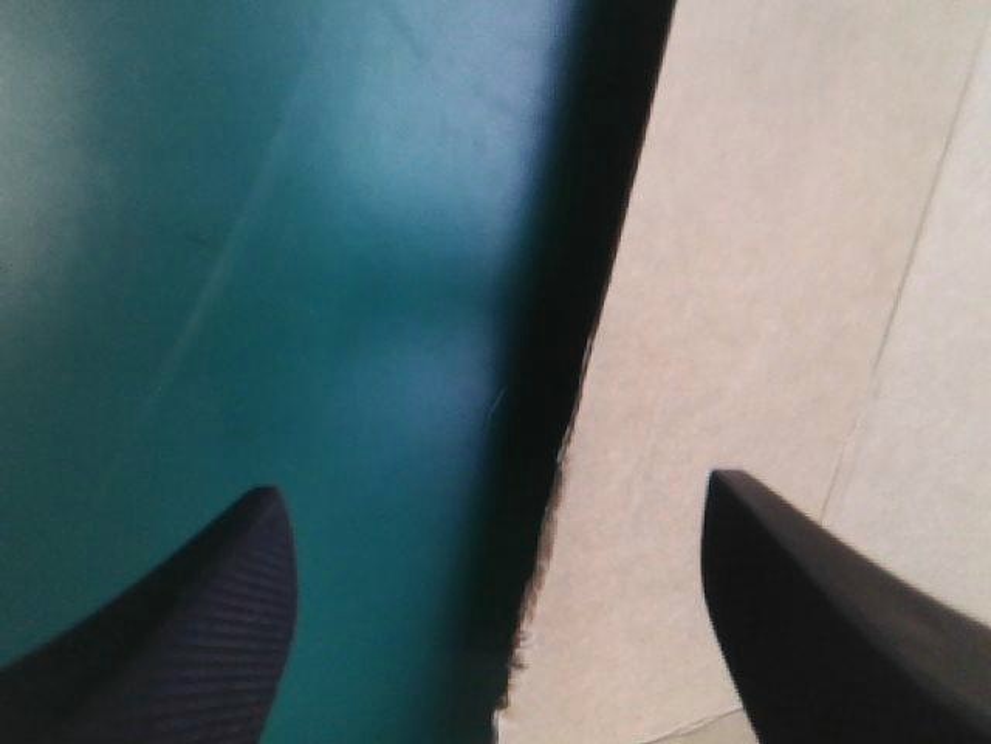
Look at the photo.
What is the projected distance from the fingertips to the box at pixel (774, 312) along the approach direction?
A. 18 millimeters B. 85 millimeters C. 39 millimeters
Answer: B
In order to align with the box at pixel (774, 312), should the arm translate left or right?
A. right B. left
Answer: A
